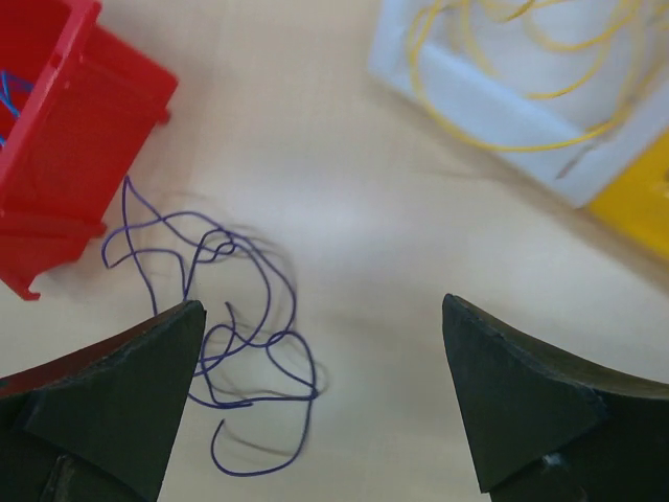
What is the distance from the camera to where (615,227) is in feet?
0.566

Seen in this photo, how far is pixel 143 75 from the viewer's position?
0.241 metres

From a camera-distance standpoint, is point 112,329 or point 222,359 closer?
point 222,359

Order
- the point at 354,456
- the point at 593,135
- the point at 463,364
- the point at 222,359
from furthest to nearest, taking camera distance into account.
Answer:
the point at 222,359, the point at 354,456, the point at 593,135, the point at 463,364

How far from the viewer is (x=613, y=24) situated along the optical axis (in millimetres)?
200

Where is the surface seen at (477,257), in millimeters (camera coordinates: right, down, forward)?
(73, 2, 214)

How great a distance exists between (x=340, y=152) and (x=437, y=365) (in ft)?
0.423

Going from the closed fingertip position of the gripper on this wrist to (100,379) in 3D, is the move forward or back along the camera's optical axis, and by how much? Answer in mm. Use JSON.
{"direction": "back", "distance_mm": 65}

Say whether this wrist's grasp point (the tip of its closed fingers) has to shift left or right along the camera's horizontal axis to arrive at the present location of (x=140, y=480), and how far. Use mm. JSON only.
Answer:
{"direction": "left", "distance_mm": 43}

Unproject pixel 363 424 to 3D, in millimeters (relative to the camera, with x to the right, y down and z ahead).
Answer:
(15, 94, 228)

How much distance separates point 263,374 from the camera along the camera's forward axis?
0.244 meters

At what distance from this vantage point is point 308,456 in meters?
0.236

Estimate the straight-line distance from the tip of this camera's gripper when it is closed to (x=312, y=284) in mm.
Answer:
90

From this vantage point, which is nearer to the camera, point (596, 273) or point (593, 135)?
point (593, 135)

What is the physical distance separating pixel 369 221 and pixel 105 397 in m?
0.166

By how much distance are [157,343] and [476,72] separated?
161 mm

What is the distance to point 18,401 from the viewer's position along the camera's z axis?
0.064 meters

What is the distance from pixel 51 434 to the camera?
2.75 inches

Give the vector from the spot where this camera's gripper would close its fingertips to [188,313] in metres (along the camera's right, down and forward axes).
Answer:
(-0.042, 0.000, -0.016)

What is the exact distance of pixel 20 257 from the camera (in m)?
0.237

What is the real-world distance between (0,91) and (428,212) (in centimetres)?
25.7

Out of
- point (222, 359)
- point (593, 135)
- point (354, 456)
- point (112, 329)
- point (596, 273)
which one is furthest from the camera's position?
point (112, 329)

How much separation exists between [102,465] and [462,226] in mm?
185

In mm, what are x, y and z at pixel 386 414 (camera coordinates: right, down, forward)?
(27, 88, 225)

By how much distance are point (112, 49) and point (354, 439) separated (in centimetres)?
24.8

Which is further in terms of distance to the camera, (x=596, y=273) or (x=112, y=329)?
(x=112, y=329)

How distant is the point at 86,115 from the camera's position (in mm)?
222
